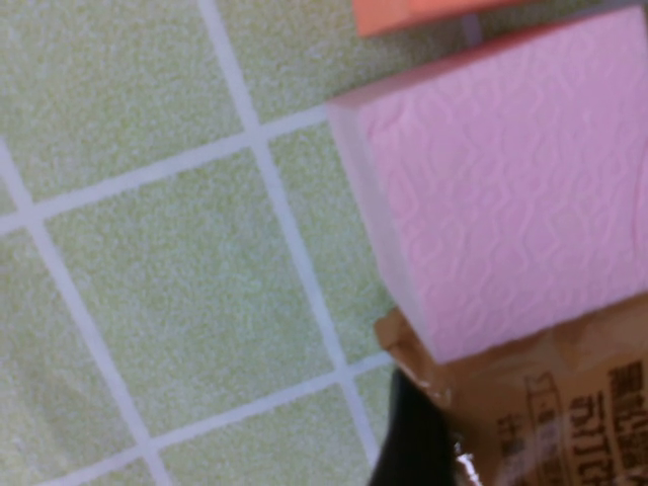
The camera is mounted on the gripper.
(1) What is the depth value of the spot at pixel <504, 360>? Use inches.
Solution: Maybe 4.0 inches.
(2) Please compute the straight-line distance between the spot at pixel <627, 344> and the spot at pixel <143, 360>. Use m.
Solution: Close to 0.084 metres.
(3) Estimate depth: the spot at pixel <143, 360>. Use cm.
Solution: That's 11.2 centimetres.
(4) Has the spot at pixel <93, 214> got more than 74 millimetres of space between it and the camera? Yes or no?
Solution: yes
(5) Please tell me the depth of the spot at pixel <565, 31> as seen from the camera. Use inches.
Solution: 2.9 inches from the camera.
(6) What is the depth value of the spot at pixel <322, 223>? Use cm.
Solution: 11.0 centimetres or so.
